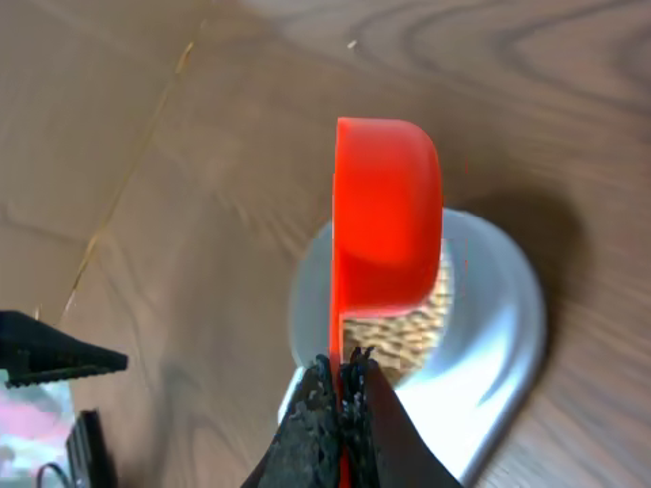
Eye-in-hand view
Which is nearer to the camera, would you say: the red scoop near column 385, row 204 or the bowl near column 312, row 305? The red scoop is nearer the lens.
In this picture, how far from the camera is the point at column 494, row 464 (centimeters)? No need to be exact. 25 cm.
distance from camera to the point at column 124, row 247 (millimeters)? That's 795 mm.
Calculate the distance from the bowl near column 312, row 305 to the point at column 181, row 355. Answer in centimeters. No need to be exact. About 31 cm apart.
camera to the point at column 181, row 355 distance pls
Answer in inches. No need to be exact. The camera is 21 in from the point at column 181, row 355.
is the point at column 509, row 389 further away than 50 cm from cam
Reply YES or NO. NO
